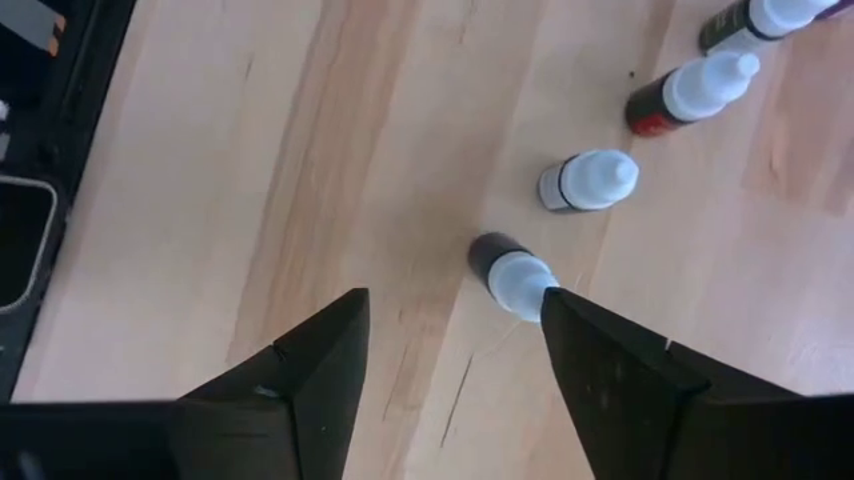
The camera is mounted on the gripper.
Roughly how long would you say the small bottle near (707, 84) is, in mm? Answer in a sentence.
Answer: I'd put the small bottle near (707, 84) at 44 mm.
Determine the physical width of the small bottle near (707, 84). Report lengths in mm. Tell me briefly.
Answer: Somewhere near 17 mm.
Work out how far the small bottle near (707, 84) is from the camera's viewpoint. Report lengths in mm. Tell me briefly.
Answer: 120 mm from the camera.
